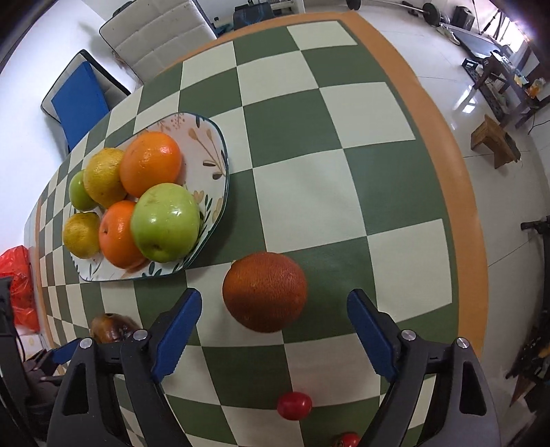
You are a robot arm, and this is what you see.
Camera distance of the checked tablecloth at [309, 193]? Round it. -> About 17 centimeters
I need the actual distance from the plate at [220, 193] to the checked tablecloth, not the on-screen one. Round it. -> About 7 centimeters
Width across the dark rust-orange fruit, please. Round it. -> About 5 centimeters
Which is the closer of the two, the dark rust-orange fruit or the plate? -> The dark rust-orange fruit
